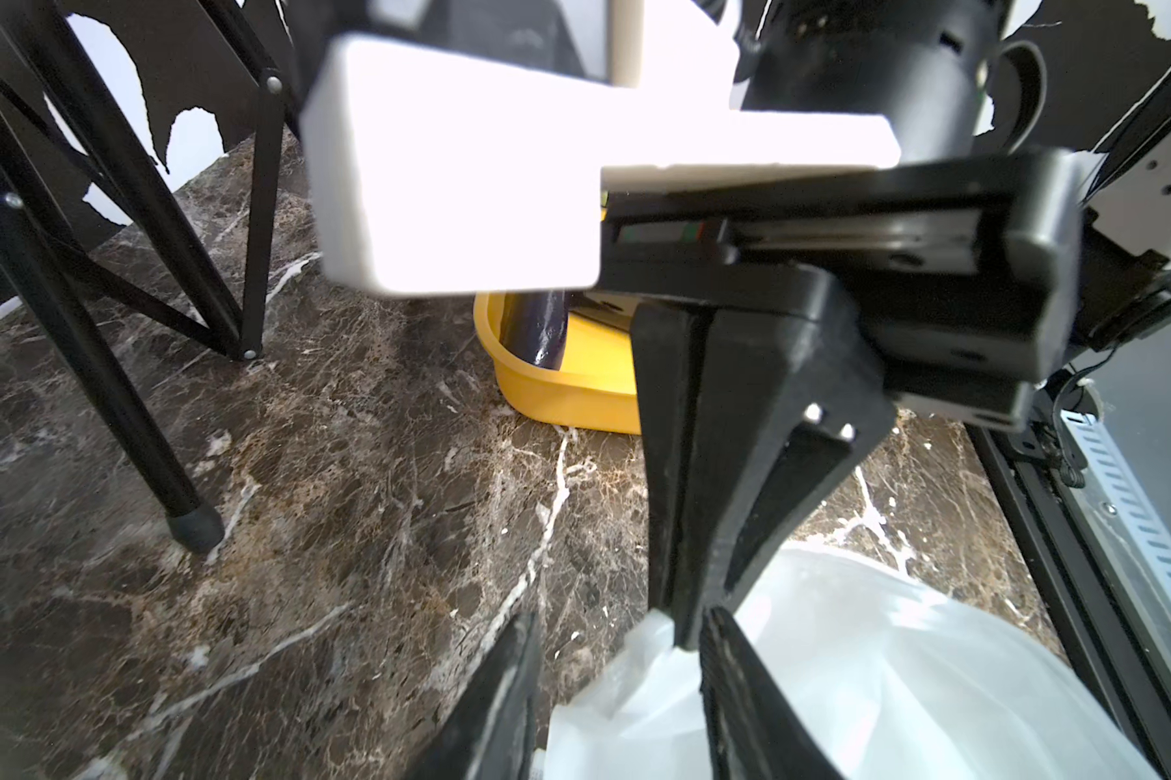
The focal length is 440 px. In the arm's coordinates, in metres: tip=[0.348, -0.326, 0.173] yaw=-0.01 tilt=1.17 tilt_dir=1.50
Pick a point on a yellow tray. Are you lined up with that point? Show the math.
Yellow tray: pixel (587, 394)
Going straight down, the gripper lands at: (570, 706)
Error right in the image ≈ -0.001 m
Error up in the image ≈ 0.138 m
Image right, in the arm's axes = (cos(yaw), sin(yaw)) = (cos(-0.01), sin(-0.01)) = (1.000, -0.010)
Image up, in the arm's axes = (-sin(yaw), cos(yaw)) = (0.010, 1.000)
Move = error right × image right + error up × image up = -0.001 × (1.000, -0.010) + 0.138 × (0.010, 1.000) = (0.000, 0.138) m
New position = tip + move = (0.348, -0.326) + (0.000, 0.138) = (0.348, -0.188) m
Length of the move = √(0.000² + 0.138²) = 0.138 m
Lined up (within 0.02 m)? 0.138 ≥ 0.02, so no
